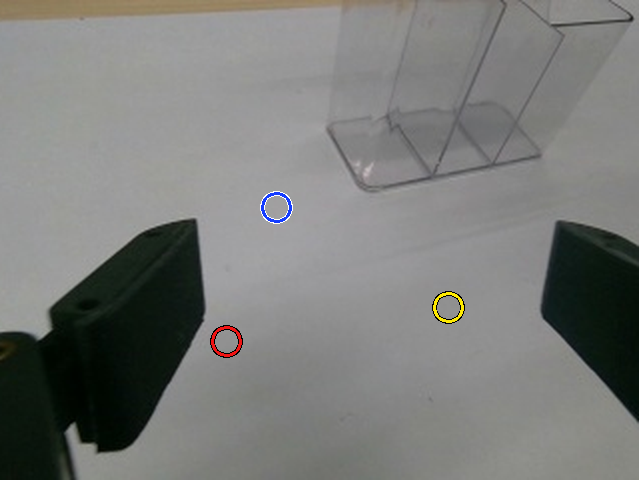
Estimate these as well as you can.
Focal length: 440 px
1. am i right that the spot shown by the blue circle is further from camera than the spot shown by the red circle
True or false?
true
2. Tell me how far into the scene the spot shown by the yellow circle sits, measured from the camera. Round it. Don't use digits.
nineteen centimetres
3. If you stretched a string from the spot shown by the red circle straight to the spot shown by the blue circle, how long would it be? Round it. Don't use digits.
seven centimetres
